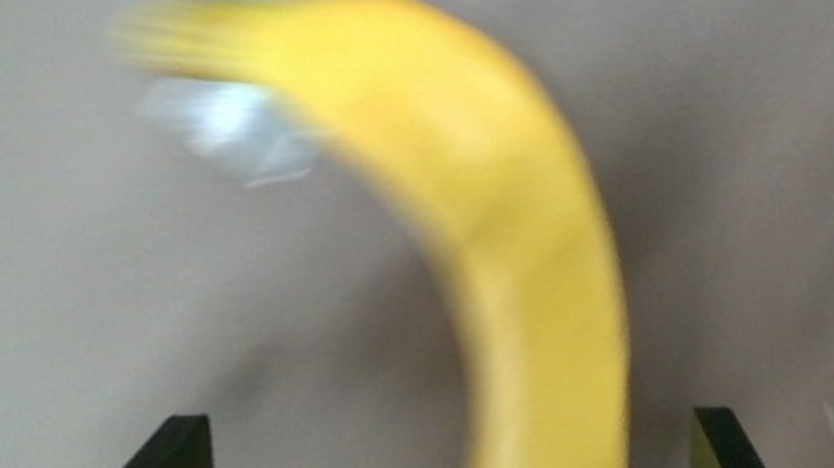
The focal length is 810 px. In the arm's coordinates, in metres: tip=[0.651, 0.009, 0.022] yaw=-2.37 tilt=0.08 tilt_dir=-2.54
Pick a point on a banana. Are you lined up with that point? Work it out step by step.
Banana: at (448, 126)
Spot straight below the gripper: (454, 356)
Offset right in the picture ≈ 0.000 m
Offset up in the picture ≈ 0.062 m
Picture right, in the arm's axes = (cos(yaw), sin(yaw)) = (cos(-2.37), sin(-2.37)) = (-0.717, -0.697)
Picture up, in the arm's axes = (-sin(yaw), cos(yaw)) = (0.697, -0.717)
Move = offset right × picture right + offset up × picture up = 0.000 × (-0.717, -0.697) + 0.062 × (0.697, -0.717) = (0.043, -0.044) m
Target = tip + move = (0.651, 0.009) + (0.043, -0.044) = (0.694, -0.035) m
Length of the move = √(0.043² + (-0.044)²) = 0.062 m
Lined up (within 0.02 m)? 0.062 ≥ 0.02, so no
